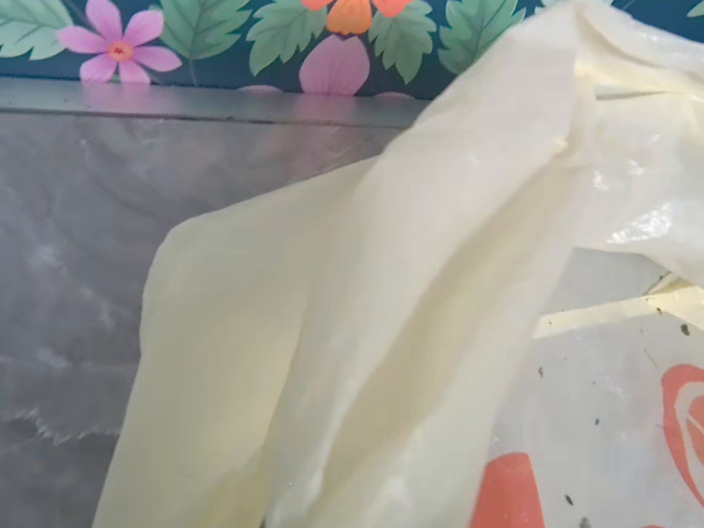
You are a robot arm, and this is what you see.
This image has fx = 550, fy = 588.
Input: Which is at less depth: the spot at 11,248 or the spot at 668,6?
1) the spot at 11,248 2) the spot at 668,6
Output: 1)
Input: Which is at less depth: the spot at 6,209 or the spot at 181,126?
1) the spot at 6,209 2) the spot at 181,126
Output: 1)
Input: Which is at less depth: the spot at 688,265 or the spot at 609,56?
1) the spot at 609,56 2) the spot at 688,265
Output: 1)
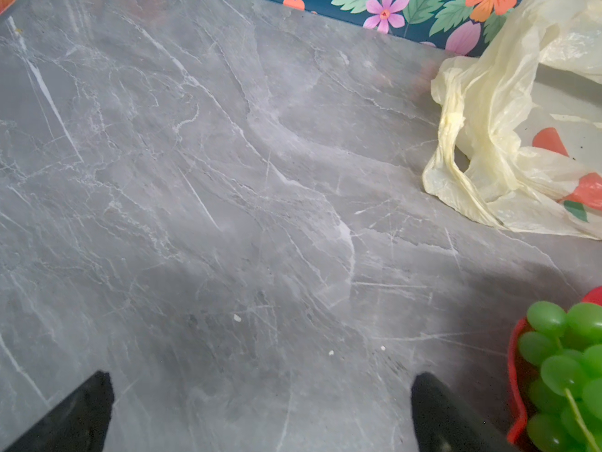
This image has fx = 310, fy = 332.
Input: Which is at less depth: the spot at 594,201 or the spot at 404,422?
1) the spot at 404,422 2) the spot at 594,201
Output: 1)
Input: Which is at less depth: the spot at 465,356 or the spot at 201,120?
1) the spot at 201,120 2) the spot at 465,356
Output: 2)
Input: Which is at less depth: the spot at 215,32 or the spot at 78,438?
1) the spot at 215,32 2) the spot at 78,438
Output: 2)
